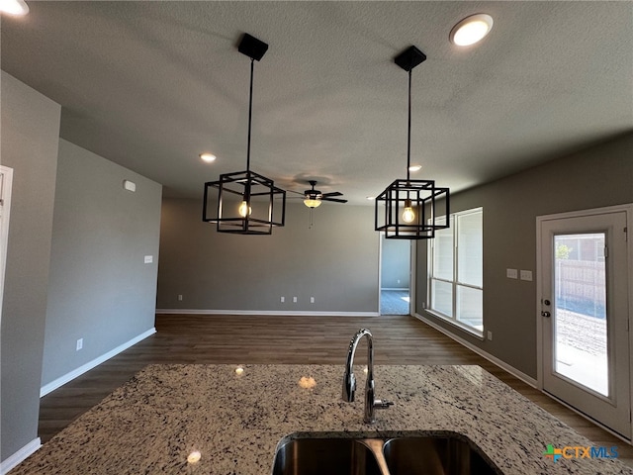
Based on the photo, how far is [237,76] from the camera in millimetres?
1729

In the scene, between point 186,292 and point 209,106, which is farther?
point 186,292

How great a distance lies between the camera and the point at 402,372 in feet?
5.17

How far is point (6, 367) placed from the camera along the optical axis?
181 centimetres

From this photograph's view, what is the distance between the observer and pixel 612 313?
2.45 metres

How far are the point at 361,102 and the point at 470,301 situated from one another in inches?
164

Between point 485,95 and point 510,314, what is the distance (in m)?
3.07

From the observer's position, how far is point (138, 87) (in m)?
1.88

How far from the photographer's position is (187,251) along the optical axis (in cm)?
632

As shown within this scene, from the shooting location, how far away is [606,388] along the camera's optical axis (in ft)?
8.11

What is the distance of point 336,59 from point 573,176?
2.89 meters

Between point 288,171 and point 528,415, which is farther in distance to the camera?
point 288,171

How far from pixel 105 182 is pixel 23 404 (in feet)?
8.44

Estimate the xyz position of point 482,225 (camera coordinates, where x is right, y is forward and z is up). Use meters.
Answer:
(2.66, 4.38, 0.20)

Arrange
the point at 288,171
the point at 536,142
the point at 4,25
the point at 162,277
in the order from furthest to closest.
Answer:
1. the point at 162,277
2. the point at 288,171
3. the point at 536,142
4. the point at 4,25

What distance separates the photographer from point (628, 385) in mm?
2301

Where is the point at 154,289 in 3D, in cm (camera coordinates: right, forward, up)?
(-291, 491, -93)

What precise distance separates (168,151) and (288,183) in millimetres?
1804

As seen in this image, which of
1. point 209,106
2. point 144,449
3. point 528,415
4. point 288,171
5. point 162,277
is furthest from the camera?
point 162,277

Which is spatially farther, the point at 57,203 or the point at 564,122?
the point at 57,203

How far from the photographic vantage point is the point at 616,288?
2410mm

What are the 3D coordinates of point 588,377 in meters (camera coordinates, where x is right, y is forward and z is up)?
(2.64, 2.64, -1.36)

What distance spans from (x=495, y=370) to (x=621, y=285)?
190 centimetres
